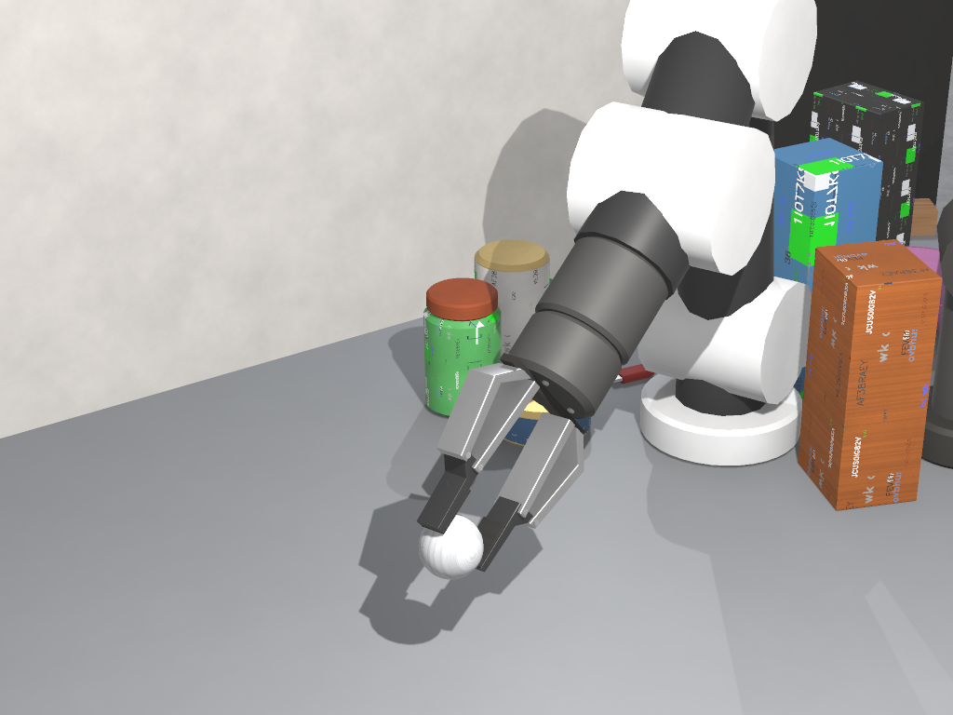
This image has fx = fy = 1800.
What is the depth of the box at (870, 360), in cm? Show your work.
Actual size: about 21.0 cm
Opposite edges: (858, 507), (880, 240)
Size in the image = sqrt((880 - 858)^2 + (507 - 240)^2) = 268 px
Depth = focal length * actual size / size in the image = 1800 * 21.0 / 268 = 141.0 cm
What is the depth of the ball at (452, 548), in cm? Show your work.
Actual size: about 4.1 cm
Opposite edges: (422, 561), (481, 537)
Size in the image = sqrt((481 - 422)^2 + (561 - 537)^2) = 64 px
Depth = focal length * actual size / size in the image = 1800 * 4.1 / 64 = 115.3 cm
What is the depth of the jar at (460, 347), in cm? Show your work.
Actual size: about 6.4 cm
Opposite edges: (424, 347), (500, 347)
Size in the image = 500 - 424 = 76 px
Depth = focal length * actual size / size in the image = 1800 * 6.4 / 76 = 151.6 cm
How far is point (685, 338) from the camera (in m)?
1.459
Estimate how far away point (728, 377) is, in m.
1.453
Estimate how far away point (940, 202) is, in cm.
378.6
